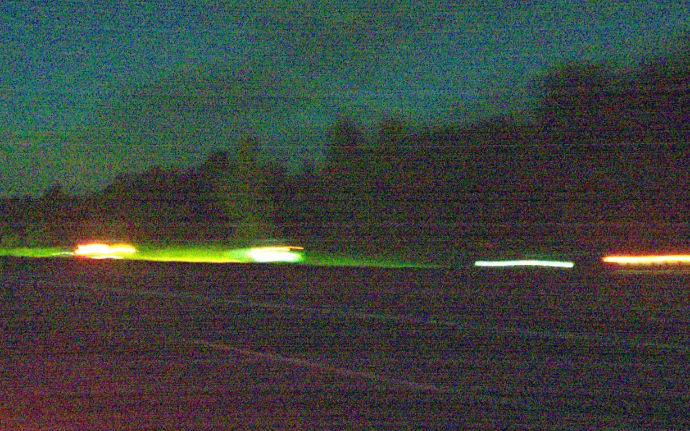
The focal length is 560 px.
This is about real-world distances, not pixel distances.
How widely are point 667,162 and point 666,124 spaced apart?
2603mm

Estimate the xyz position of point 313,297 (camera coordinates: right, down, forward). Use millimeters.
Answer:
(-742, 1866, 13032)

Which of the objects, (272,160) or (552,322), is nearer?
(552,322)

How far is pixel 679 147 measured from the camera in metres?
27.8

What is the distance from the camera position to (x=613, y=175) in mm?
28336

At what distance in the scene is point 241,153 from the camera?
49.8m

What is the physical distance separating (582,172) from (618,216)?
4.99 metres

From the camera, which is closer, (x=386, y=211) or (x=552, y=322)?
(x=552, y=322)

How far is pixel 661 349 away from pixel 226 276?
10931 mm

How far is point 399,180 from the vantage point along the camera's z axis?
37.6 m

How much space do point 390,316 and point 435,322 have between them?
99 cm

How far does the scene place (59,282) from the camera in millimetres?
21651

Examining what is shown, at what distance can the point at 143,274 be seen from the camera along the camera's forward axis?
59.6 feet

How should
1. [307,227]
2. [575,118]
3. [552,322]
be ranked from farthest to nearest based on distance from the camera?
[307,227] > [575,118] > [552,322]

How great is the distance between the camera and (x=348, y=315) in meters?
11.0

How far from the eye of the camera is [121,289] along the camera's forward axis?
17.7m

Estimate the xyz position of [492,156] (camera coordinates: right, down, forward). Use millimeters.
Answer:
(8637, -3348, 33250)

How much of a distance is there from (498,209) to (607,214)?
5904mm

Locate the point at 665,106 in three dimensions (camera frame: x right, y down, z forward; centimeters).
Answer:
(1588, -526, 2836)

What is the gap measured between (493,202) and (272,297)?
79.1 feet

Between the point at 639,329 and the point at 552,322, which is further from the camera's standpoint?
the point at 552,322

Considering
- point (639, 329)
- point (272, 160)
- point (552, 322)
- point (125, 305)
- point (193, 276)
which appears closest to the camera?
point (639, 329)

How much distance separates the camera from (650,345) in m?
7.47
